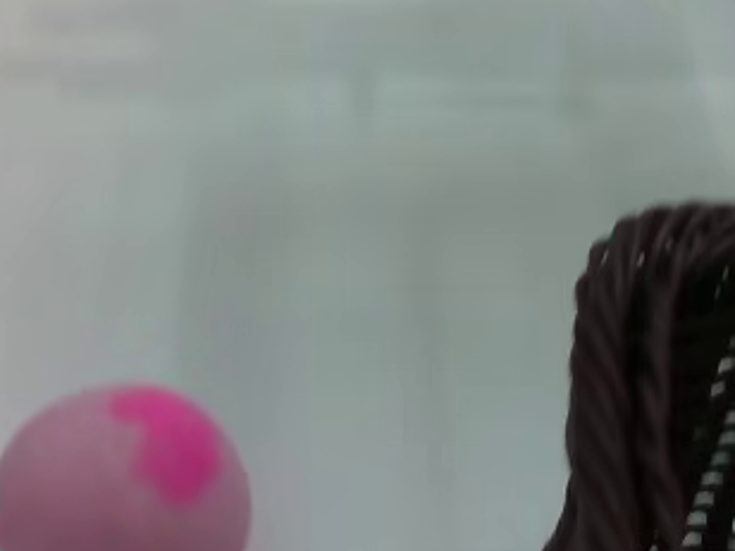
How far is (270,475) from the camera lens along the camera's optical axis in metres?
0.432

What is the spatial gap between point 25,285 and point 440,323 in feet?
0.471

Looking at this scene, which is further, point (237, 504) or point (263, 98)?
point (263, 98)

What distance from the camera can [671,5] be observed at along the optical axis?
598 millimetres

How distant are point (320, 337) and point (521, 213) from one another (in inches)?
3.58

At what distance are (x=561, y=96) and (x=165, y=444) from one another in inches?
10.09

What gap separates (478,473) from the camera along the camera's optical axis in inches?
16.86

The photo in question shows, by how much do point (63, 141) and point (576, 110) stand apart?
0.643 feet

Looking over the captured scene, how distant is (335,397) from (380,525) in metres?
0.052

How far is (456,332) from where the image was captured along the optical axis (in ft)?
1.546

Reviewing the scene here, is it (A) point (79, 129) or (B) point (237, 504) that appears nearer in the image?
(B) point (237, 504)

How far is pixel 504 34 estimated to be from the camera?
1.939ft

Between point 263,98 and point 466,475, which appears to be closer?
point 466,475

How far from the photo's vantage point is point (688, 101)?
55.2cm

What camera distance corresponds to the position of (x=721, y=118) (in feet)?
1.785

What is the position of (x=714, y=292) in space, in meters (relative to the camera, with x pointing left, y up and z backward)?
(-0.078, -0.004, -0.325)

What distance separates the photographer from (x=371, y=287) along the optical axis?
48.9cm

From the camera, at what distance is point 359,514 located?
419 millimetres

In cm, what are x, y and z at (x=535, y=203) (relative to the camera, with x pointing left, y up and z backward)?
(-6.0, 2.5, -51.5)

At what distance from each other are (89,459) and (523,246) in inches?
7.61

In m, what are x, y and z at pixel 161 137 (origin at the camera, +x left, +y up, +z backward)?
(0.079, 0.053, -0.555)
